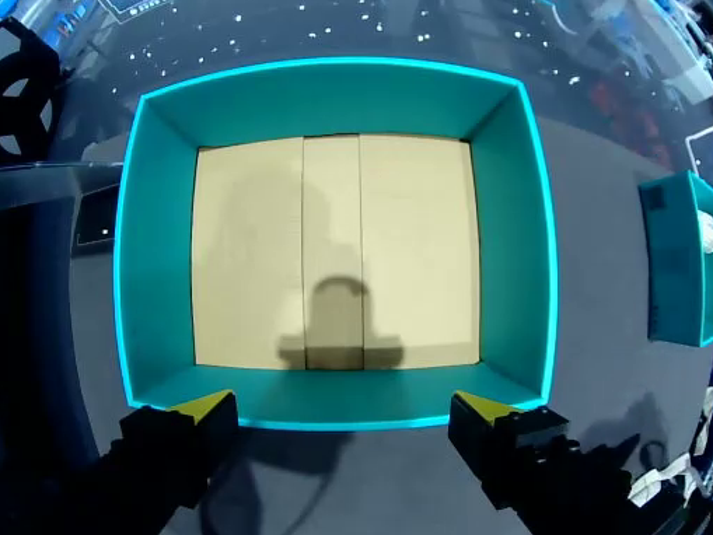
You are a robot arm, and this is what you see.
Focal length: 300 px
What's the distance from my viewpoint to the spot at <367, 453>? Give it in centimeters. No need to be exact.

Approximately 32 centimeters.

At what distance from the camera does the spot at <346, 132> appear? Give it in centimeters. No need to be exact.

The camera is 34 centimeters from the spot at <346, 132>.

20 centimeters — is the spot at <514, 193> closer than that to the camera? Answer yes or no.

no

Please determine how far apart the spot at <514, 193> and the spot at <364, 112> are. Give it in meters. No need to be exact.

I'd say 0.18 meters.

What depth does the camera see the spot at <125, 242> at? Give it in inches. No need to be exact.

Roughly 8 inches from the viewpoint.

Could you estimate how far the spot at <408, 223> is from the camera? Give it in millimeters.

Somewhere near 338 millimeters.

